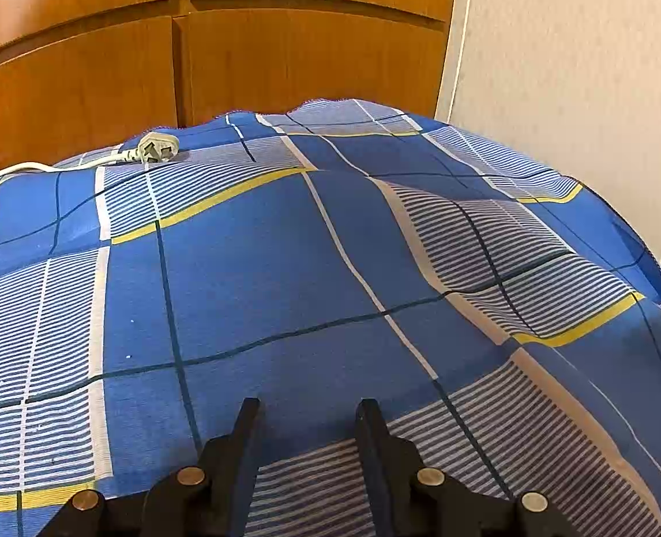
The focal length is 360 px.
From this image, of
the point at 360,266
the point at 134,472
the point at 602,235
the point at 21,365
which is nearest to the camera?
the point at 134,472

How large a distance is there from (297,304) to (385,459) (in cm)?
9.8

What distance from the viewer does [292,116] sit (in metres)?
0.426

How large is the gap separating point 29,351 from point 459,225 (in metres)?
0.247

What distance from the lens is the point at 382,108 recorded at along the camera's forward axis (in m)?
0.447

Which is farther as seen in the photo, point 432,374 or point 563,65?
point 563,65

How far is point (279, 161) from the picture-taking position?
30.6 cm

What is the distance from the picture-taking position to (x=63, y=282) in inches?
6.48

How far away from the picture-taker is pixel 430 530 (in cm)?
5.6

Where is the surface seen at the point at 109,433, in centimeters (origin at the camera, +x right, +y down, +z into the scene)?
(-8.2, 5.9, 10.3)

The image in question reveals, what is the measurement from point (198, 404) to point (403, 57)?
0.542 m

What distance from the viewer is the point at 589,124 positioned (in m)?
0.332

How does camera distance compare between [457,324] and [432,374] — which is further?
[457,324]

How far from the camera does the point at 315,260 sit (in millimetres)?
194

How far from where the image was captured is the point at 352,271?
192 mm

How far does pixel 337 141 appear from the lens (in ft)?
1.168

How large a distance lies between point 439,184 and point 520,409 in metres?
0.224

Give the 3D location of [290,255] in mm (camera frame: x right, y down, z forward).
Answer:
(-22, -7, 194)

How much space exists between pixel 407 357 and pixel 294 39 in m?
0.420

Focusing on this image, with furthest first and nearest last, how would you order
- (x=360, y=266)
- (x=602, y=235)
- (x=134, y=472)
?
(x=602, y=235)
(x=360, y=266)
(x=134, y=472)

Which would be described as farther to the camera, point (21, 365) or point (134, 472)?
point (21, 365)

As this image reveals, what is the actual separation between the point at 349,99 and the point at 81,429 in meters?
0.478

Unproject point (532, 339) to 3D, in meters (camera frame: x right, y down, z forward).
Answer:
(0.101, 0.032, 0.154)
